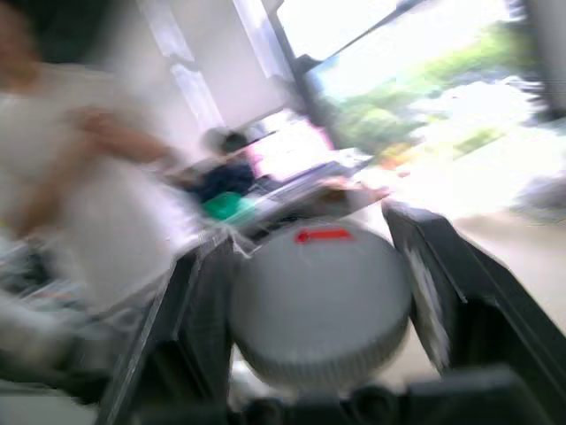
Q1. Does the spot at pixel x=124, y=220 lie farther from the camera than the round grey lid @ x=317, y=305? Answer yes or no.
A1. yes

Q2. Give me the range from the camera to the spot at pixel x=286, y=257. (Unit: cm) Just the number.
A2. 9.4

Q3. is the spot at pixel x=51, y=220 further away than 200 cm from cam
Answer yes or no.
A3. no

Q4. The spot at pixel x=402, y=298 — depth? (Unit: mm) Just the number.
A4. 78

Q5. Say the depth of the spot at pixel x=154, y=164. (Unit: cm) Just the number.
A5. 98.3

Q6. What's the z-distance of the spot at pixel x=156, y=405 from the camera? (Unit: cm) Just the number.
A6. 6.7

